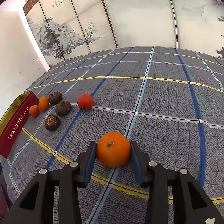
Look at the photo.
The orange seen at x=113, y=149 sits 98 mm from the camera.
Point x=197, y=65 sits 227 mm from the camera.
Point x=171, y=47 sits 376 mm from the camera.
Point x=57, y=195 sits 95 mm from the camera.
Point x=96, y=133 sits 155 mm from the camera.
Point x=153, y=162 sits 74 mm from the camera.
